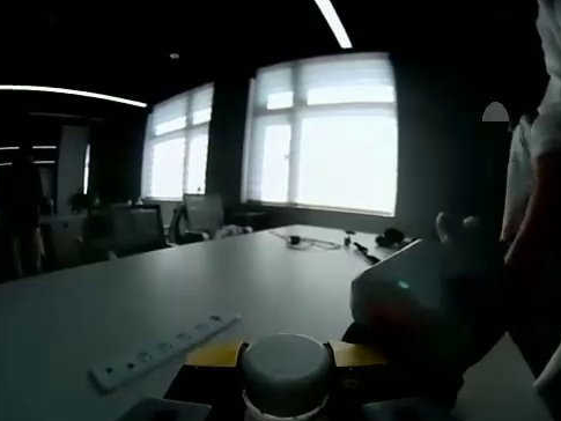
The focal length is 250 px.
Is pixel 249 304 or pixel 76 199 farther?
pixel 76 199

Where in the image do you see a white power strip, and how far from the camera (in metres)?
(164,352), 0.294 metres

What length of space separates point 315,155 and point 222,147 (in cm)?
125.7

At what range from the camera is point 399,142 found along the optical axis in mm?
2072

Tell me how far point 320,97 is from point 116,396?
111.52 inches

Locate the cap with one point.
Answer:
(282, 371)

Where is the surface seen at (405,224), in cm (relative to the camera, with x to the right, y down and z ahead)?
(115.8, 10.8, 207.0)

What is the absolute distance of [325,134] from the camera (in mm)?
2501

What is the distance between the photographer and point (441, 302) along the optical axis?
3.42 inches

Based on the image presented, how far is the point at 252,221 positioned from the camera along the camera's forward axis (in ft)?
7.999

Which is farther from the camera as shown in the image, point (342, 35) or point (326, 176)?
point (326, 176)

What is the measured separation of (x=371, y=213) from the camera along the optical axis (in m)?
2.255

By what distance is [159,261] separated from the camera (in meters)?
0.757

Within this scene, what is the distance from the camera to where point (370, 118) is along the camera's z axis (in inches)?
88.97

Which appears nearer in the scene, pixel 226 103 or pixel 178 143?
pixel 226 103

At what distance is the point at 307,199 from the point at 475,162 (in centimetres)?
179.7

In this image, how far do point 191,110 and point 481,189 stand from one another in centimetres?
389.7

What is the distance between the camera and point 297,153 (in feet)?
8.725

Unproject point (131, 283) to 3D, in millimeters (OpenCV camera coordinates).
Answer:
(-393, 181, 536)
